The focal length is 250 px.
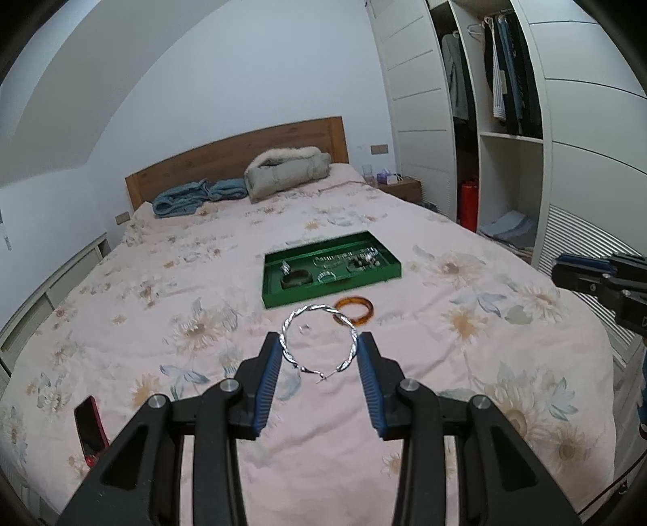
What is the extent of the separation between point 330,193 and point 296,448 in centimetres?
127.3

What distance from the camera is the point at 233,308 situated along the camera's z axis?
516 millimetres

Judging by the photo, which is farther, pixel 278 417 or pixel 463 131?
pixel 463 131

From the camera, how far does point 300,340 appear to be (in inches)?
16.19

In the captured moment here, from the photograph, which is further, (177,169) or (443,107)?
(177,169)

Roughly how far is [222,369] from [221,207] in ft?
4.38

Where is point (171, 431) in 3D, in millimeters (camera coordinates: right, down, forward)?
(-49, 52, 58)

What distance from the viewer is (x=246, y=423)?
0.06 m

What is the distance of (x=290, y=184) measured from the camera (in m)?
1.44

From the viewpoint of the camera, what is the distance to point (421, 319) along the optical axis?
400 millimetres

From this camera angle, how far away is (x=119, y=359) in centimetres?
39.3

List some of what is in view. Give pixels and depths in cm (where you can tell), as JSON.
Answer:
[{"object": "open wardrobe", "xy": [501, 121], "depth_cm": 91.0}, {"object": "red phone", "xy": [91, 430]}, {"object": "amber bangle", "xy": [359, 316]}, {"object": "green tray", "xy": [329, 287], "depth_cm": 50.7}, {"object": "twisted silver hoop", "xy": [287, 332]}]

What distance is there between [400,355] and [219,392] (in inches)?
12.84

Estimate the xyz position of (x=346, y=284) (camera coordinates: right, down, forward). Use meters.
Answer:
(0.053, 0.024, 0.511)

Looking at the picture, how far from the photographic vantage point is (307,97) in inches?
64.16

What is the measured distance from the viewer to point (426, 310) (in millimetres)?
416

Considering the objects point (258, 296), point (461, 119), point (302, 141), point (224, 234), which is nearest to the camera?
point (258, 296)

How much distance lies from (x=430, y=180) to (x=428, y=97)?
2.134 feet
